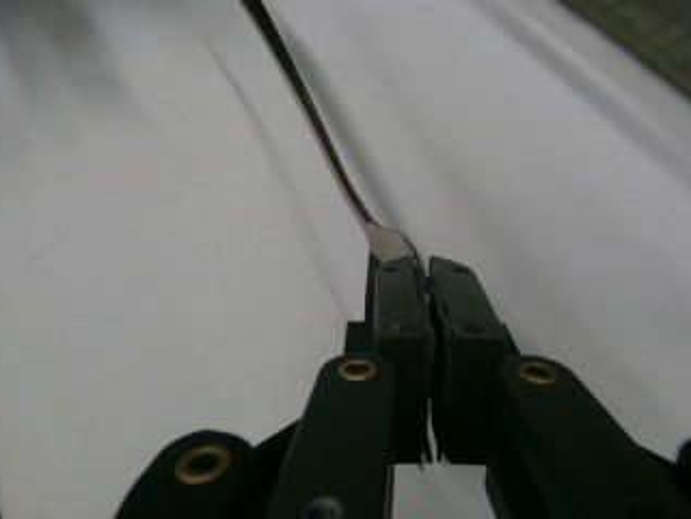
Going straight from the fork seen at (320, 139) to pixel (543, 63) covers 96 millimetres.
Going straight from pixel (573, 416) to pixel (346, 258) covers 107 millimetres.
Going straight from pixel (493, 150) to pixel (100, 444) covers 162 millimetres.
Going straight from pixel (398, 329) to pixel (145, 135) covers 162 millimetres.
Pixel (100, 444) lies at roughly 144 millimetres from the camera.
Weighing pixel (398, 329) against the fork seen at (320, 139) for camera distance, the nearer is pixel (398, 329).
